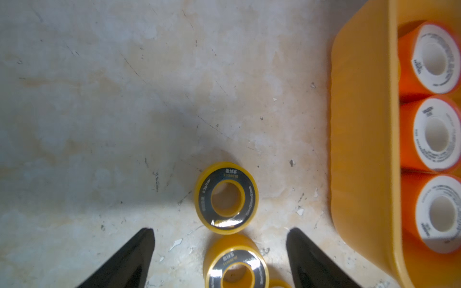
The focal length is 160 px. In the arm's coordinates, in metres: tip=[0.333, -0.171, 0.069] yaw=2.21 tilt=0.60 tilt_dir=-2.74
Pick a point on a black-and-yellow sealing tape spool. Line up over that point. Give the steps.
Black-and-yellow sealing tape spool: pixel (224, 221)
Spot straight below the gripper: (216, 215)
Offset right in the image ≈ 0.007 m
Offset up in the image ≈ -0.004 m
Image right, in the arm's axes = (cos(yaw), sin(yaw)) = (cos(2.21), sin(2.21)) = (-0.597, 0.803)
Image up, in the arm's axes = (-sin(yaw), cos(yaw)) = (-0.803, -0.597)
Move = offset right × image right + offset up × image up = 0.007 × (-0.597, 0.803) + (-0.004) × (-0.803, -0.597) = (-0.001, 0.008) m
Goal = tip + move = (0.333, -0.171) + (-0.001, 0.008) = (0.332, -0.163) m
Length of the move = √((-0.001)² + 0.008²) = 0.008 m
Already lined up (within 0.02 m)? 0.008 < 0.02, so yes
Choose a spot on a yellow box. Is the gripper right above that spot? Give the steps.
Yellow box: pixel (365, 159)
Spot straight below the gripper: (216, 215)
Offset right in the image ≈ 0.108 m
Offset up in the image ≈ 0.043 m
Image right, in the arm's axes = (cos(yaw), sin(yaw)) = (cos(2.21), sin(2.21)) = (-0.597, 0.803)
Image up, in the arm's axes = (-sin(yaw), cos(yaw)) = (-0.803, -0.597)
Move = offset right × image right + offset up × image up = 0.108 × (-0.597, 0.803) + 0.043 × (-0.803, -0.597) = (-0.099, 0.061) m
Goal = tip + move = (0.333, -0.171) + (-0.099, 0.061) = (0.234, -0.110) m
Length of the move = √((-0.099)² + 0.061²) = 0.116 m
Lined up (within 0.02 m)? 0.116 ≥ 0.02, so no
